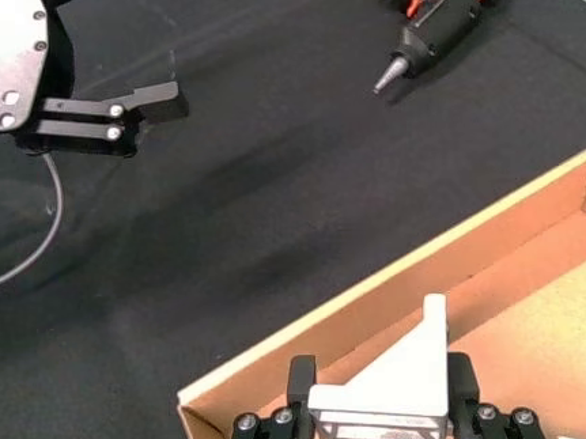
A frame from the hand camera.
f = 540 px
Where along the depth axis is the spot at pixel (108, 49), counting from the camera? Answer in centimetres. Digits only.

40.9

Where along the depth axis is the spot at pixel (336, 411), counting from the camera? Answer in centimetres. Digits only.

14.2

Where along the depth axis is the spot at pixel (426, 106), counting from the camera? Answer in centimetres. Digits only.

31.0

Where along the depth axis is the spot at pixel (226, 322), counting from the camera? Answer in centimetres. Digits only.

26.4

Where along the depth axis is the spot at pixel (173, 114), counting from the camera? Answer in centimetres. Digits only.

23.2

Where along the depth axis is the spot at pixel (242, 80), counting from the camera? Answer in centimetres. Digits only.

35.7

